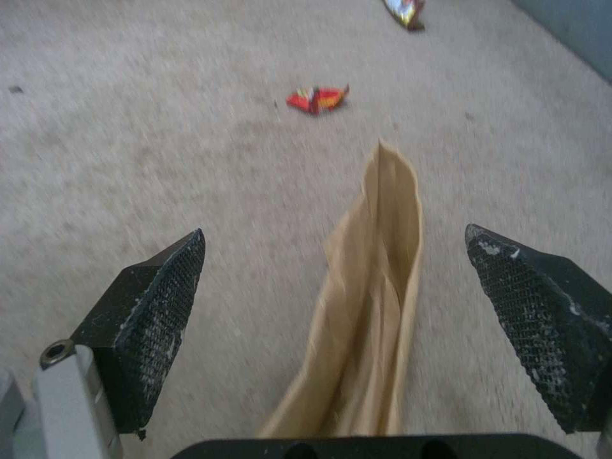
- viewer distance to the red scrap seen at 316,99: 38cm
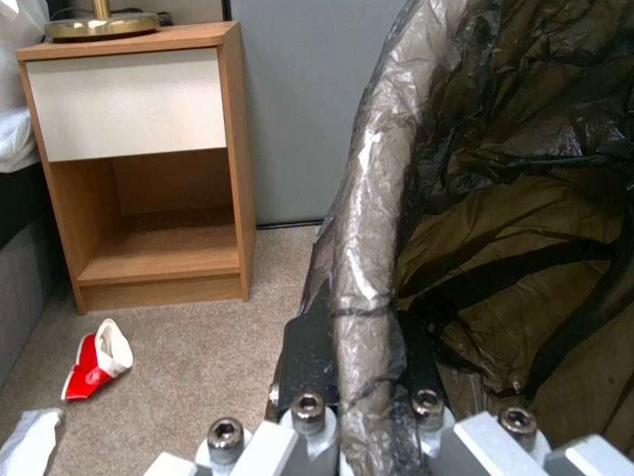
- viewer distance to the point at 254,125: 118cm
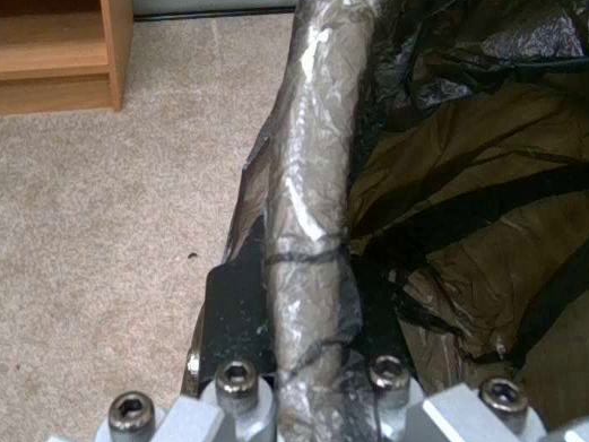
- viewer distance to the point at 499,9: 19cm
